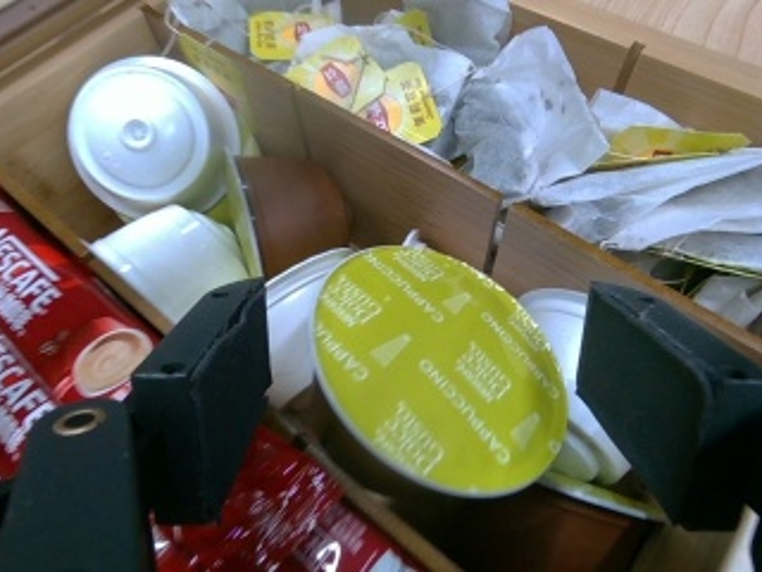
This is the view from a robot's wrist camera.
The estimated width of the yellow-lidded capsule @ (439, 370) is 2.0 inches.
